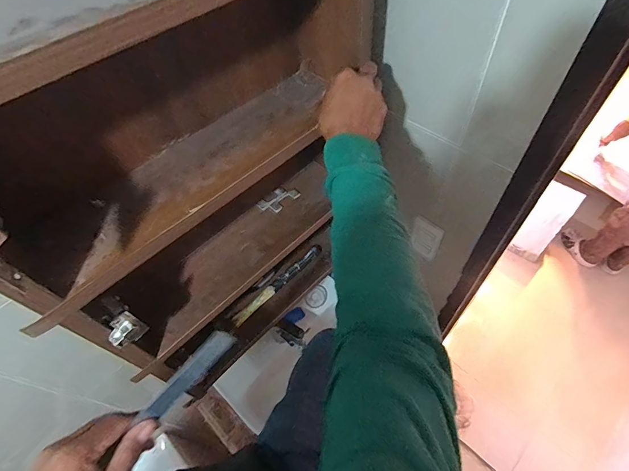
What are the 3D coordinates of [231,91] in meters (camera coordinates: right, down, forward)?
(-0.119, -0.207, 0.506)

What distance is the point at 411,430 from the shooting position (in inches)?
8.80

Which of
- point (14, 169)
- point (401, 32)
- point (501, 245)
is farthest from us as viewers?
point (501, 245)

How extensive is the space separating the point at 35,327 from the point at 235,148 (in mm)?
304

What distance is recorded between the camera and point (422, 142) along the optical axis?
617 millimetres

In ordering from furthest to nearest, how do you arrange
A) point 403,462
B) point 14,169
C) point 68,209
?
1. point 68,209
2. point 14,169
3. point 403,462

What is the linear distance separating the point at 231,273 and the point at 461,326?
1777 millimetres

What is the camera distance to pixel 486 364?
1837mm

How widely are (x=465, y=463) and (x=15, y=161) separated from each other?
1663 mm

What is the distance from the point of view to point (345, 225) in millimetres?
380

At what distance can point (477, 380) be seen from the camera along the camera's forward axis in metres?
1.793

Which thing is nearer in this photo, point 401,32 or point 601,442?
point 401,32

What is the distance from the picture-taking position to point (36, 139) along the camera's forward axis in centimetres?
35.6

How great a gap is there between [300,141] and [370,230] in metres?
0.201

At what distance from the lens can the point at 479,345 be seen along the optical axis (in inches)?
75.57

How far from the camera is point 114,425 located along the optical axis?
0.347m

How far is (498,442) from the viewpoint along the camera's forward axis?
1500 millimetres

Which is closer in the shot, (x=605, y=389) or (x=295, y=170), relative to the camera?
(x=295, y=170)

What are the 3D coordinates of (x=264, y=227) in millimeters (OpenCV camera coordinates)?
(-94, -16, 669)

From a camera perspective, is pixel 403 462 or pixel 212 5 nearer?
pixel 403 462

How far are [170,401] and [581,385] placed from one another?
1.861m

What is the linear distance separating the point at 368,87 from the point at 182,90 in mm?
237

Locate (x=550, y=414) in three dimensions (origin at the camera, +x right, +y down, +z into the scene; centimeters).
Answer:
(104.2, 79.3, 153.3)
